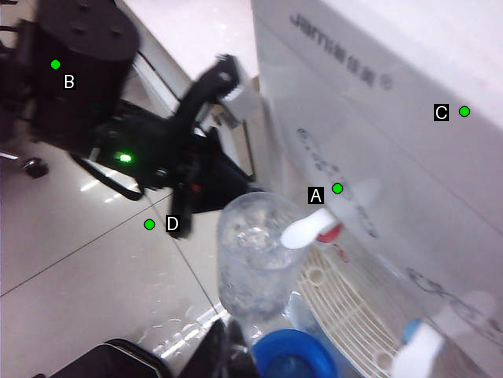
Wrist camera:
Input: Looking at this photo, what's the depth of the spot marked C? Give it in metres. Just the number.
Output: 0.122
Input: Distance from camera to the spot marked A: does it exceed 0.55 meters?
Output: no
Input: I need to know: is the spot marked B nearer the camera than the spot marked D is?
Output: yes
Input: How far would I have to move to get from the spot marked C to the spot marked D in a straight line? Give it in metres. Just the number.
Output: 1.154
